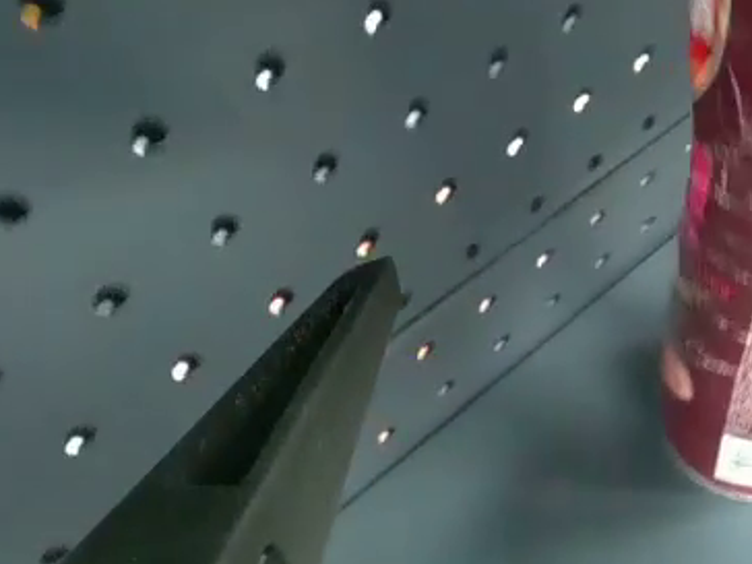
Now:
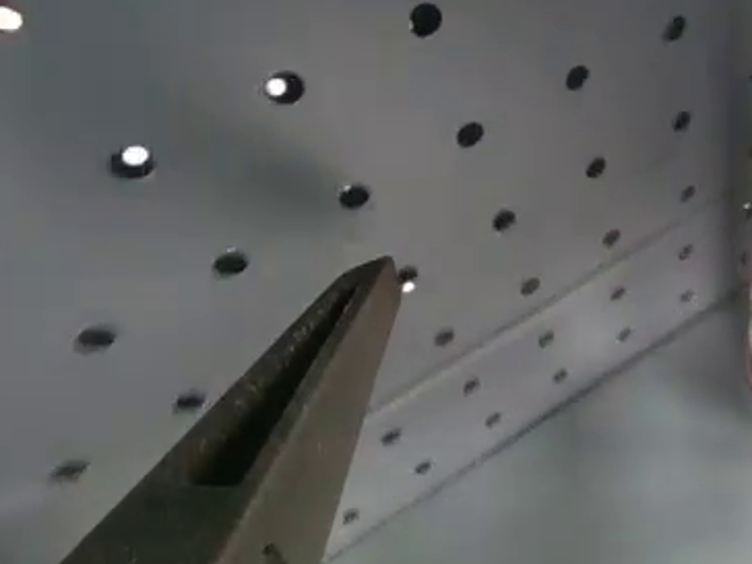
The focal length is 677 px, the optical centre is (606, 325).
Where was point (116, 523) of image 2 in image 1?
on the gripper
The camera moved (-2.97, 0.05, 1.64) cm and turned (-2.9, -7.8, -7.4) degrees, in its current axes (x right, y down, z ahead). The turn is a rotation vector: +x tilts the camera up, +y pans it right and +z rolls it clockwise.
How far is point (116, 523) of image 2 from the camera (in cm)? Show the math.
Same point in image 1: it moves with the camera, so can't triangulate
Estimated depth ≈ 7.3 cm
